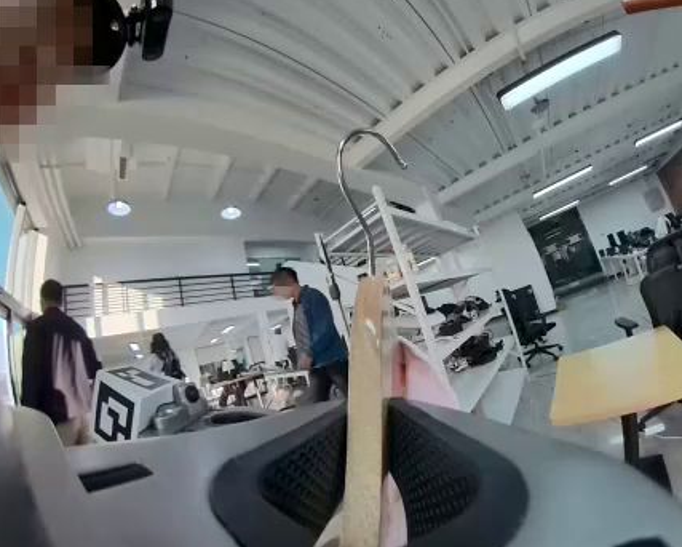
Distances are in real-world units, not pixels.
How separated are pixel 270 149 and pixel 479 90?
183.9cm

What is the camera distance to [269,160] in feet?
5.682

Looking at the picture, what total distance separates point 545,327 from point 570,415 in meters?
2.753

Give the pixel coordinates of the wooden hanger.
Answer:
(360, 455)

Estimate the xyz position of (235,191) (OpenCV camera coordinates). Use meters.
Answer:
(-2.868, -2.193, 6.246)

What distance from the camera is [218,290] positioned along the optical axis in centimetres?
640.0

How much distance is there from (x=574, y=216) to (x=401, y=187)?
489.4 cm

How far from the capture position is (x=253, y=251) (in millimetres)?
7633

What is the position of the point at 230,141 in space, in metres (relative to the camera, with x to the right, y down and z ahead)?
(-0.743, -0.859, 1.454)

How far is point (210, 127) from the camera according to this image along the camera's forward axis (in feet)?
4.268

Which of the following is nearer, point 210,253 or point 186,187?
point 186,187

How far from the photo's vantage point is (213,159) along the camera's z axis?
5.009 meters

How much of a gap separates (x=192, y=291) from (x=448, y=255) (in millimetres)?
6066

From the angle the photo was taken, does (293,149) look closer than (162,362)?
Yes

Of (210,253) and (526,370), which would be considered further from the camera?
(210,253)

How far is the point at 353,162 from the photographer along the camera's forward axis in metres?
2.093

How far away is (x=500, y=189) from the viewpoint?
11.901ft

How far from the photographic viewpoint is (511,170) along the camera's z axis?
3.035 metres
